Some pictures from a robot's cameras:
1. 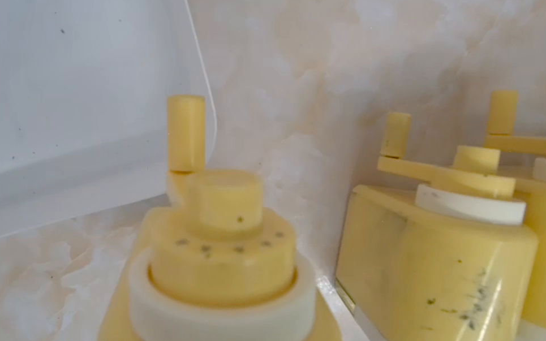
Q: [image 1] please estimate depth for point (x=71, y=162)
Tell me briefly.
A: About 19.0 centimetres from the camera.
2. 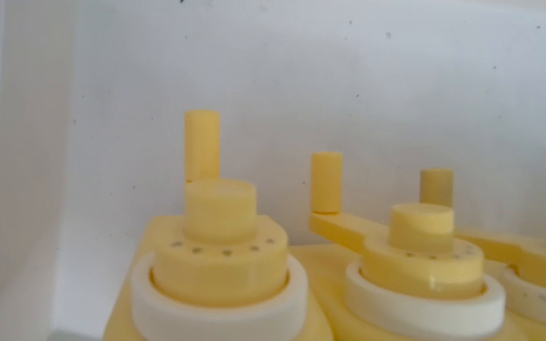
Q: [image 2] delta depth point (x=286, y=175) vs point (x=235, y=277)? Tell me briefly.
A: Looks like 9.4 centimetres.
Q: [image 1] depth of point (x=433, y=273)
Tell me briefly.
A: Estimated at 14.1 centimetres.
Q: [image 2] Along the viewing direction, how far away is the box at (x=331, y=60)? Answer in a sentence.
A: The camera is 16.3 centimetres from the box at (x=331, y=60).
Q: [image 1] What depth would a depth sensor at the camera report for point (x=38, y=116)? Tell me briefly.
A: Maybe 18.5 centimetres.
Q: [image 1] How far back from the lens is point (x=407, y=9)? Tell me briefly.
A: Estimated at 20.9 centimetres.
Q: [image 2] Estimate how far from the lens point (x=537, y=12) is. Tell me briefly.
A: Roughly 17.9 centimetres.
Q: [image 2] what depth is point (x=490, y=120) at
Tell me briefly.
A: Close to 17.5 centimetres.
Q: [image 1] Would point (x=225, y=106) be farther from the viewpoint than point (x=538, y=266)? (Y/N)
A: Y
